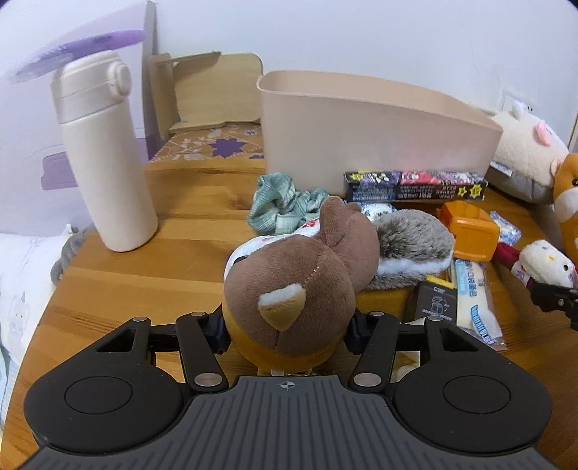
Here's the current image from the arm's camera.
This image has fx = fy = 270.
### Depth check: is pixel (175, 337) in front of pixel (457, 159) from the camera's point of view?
Yes.

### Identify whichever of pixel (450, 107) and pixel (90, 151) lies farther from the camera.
Pixel (450, 107).

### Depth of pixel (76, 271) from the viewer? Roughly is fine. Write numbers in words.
Eight inches.

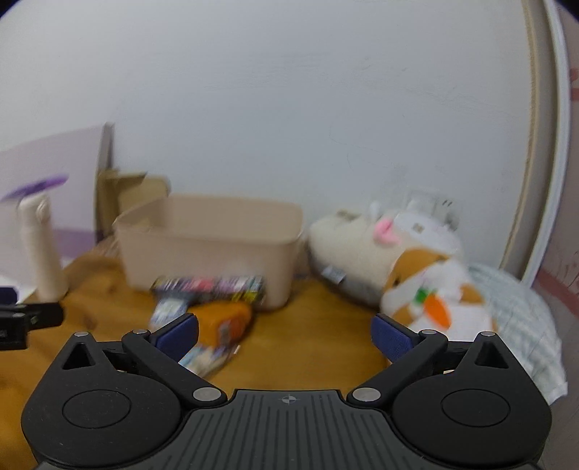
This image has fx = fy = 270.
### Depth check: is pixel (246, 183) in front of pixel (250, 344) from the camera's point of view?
No.

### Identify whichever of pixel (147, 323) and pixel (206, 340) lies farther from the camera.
Pixel (147, 323).

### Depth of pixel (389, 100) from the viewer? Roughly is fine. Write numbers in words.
Twenty-one inches.

